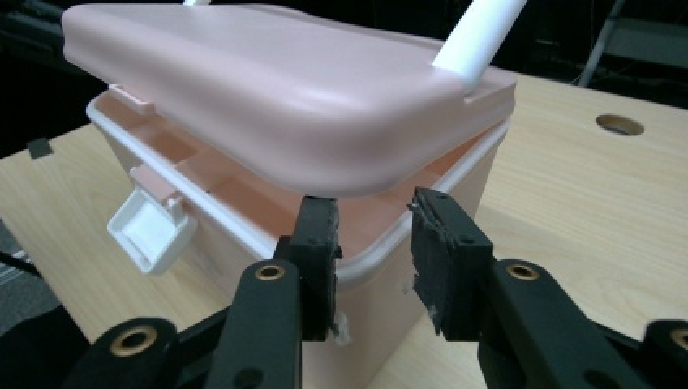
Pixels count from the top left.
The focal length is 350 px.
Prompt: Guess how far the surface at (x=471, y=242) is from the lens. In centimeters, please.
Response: 7.4 centimeters

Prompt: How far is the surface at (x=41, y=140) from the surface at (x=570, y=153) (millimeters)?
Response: 625 millimeters

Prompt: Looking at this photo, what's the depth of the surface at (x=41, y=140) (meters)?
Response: 0.436 meters

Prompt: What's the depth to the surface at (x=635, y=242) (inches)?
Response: 11.2 inches

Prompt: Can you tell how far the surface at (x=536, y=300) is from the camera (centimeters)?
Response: 6.0 centimeters

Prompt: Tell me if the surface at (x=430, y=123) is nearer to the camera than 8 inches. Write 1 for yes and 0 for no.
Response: 1

